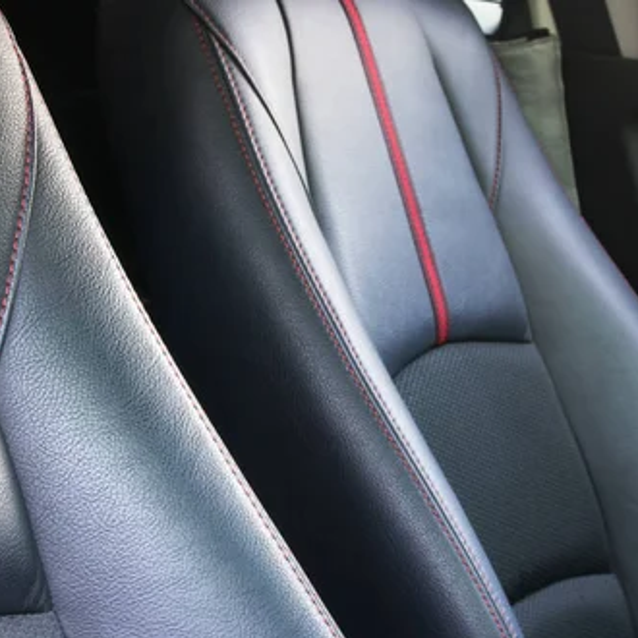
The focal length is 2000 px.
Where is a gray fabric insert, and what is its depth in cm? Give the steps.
Position in the image: (509, 461)
Endpoints: (449, 345), (571, 577)
Apparent size = √((571 - 449)² + (577 - 345)²) = 262 px
Actual size ≈ 18.0 cm
Depth = focal length × actual size / apparent size = 2000 × 18.0 / 262 = 137.4 cm
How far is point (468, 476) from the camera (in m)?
1.343
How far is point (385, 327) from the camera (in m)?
1.318
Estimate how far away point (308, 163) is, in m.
1.296
